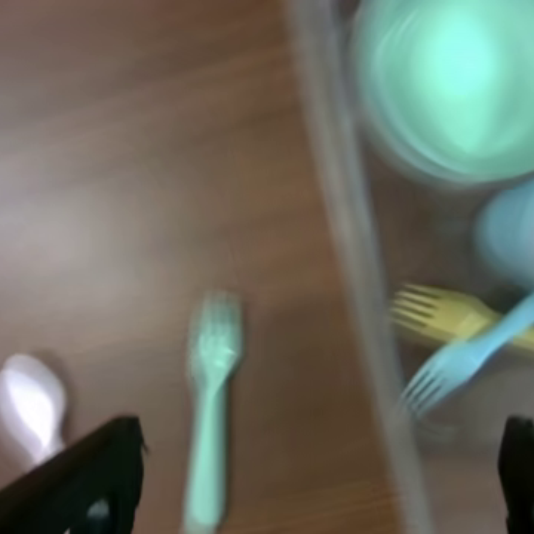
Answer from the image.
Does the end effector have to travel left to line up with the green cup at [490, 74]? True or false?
False
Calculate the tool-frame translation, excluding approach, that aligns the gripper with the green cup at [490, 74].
Right 9.0 centimetres, up 5.2 centimetres
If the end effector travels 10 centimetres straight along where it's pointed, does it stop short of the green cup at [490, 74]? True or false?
True
